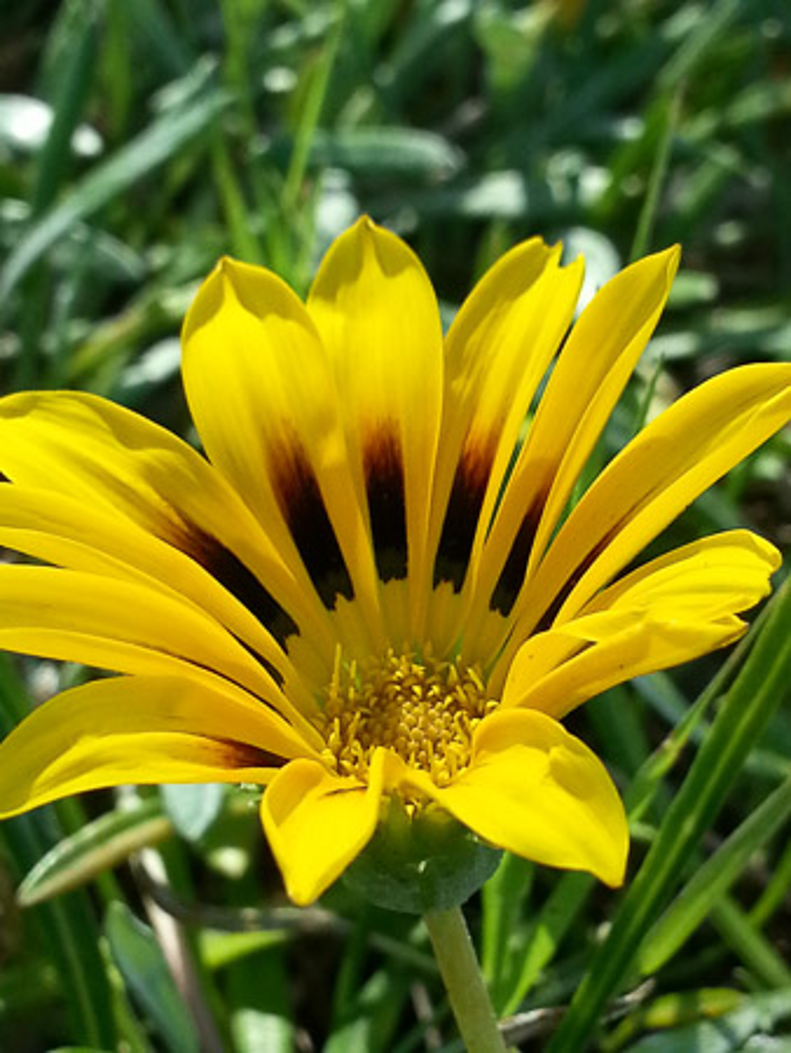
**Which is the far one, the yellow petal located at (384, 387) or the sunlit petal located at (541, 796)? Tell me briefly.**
The yellow petal sits farther back.

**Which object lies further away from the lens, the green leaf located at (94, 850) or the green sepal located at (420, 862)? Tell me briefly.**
The green leaf is deeper.

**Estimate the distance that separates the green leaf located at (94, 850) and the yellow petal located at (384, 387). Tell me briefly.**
Around 63 mm.

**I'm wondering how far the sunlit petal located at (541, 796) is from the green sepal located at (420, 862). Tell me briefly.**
They're about 19 mm apart.

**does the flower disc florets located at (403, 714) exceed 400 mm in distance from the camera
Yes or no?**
No

